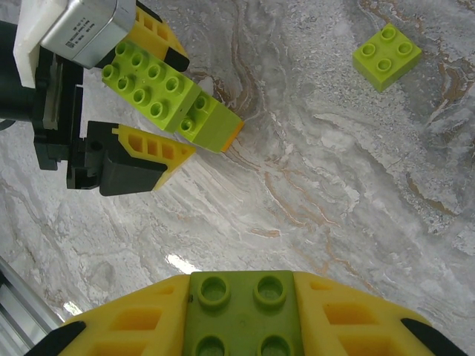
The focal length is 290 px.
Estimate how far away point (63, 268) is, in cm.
32.1
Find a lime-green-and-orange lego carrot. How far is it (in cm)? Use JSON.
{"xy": [148, 82], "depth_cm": 17.7}
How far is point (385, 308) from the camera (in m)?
0.064
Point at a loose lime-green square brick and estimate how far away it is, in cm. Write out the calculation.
Location: (386, 55)
Edges: (370, 39), (402, 75)
Span in pixels = sqrt((402 - 370)**2 + (75 - 39)**2) = 48 px
Actual span ~ 3.4 cm
Distance from the camera = focal length * actual span / span in pixels = 290 * 3.4 / 48 = 20.5 cm
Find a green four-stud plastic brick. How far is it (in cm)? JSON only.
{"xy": [240, 315], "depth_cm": 7.3}
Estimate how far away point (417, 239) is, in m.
0.195
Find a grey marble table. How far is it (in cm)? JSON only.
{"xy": [335, 222], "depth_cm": 21.7}
